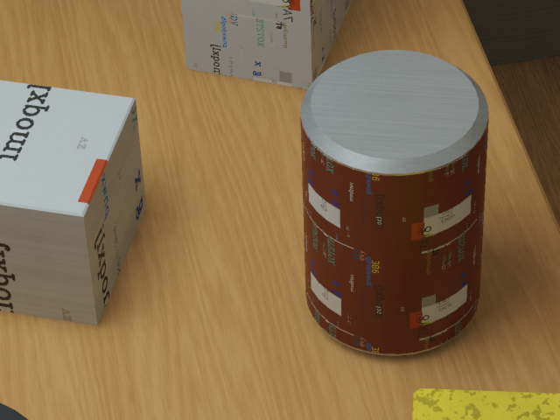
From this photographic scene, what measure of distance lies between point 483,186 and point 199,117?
0.19 meters

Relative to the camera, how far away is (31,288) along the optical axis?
0.90 m

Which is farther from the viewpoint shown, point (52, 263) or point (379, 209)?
point (52, 263)

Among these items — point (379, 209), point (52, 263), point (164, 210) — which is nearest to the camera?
point (379, 209)

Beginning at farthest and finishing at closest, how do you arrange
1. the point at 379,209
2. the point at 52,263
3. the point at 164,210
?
1. the point at 164,210
2. the point at 52,263
3. the point at 379,209

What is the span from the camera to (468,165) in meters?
0.83

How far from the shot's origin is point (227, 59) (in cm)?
102.2

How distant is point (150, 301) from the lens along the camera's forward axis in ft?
3.02

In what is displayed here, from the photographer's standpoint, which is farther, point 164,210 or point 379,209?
point 164,210

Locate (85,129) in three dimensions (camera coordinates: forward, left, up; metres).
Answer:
(0.904, 0.082, 0.034)

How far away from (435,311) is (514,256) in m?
0.07

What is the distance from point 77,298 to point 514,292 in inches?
7.34

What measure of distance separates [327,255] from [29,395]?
0.448 feet

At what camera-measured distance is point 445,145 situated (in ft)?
2.70

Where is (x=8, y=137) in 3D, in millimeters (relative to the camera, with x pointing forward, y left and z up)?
(902, 114, 30)

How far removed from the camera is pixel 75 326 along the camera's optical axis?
0.91m

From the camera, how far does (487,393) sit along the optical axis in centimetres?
84.1

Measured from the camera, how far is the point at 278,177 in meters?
0.98

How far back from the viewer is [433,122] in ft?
2.73

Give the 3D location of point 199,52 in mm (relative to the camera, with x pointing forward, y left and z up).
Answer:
(1023, 39, 75)

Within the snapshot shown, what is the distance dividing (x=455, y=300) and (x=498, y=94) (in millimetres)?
166

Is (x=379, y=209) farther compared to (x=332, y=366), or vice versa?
(x=332, y=366)
